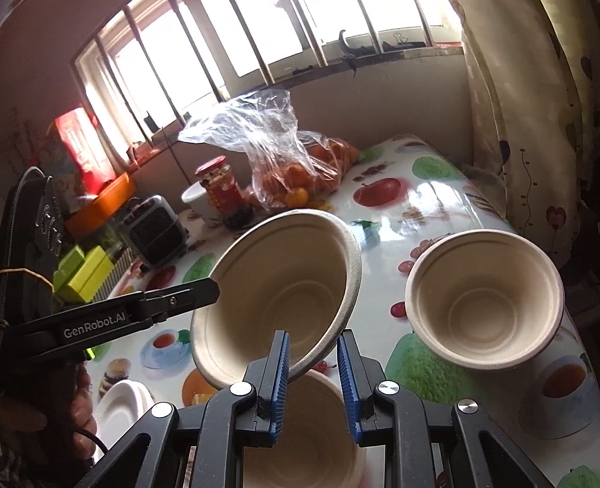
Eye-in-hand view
More than 500 millimetres between the camera and the white plate at (119, 411)? True or false? false
Range to the surface at (107, 410)? Use mm. Leave out the unit. 245
the surface at (229, 410) further than 40 millimetres from cam
True or false? true
From where the camera stands, is the surface at (491, 358) or the surface at (217, 58) closer? surface at (491, 358)
Let me know the depth of the surface at (434, 327). Use mm. Leave out the unit. 183
